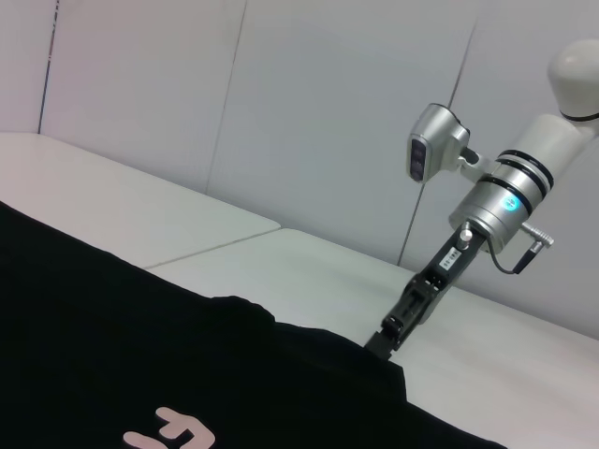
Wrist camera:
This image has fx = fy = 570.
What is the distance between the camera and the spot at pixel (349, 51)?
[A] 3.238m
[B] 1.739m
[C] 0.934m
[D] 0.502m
C
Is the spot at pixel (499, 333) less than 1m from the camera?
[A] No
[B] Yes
B
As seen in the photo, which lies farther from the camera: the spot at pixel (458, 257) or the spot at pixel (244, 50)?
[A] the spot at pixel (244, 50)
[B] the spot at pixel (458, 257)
A
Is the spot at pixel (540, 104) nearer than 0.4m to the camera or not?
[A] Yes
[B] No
B
